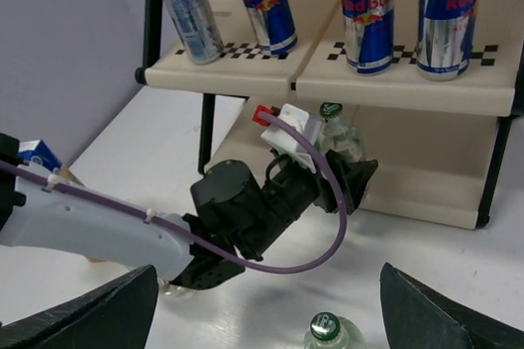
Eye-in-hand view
What's the actual width across the green cap at (326, 323)? In cm, please. Answer in a sentence. Answer: I'd put it at 2.6cm.
depth from camera for the small bottle at (335, 347)
In cm, please. Tell me briefly. Answer: Around 35.5cm.
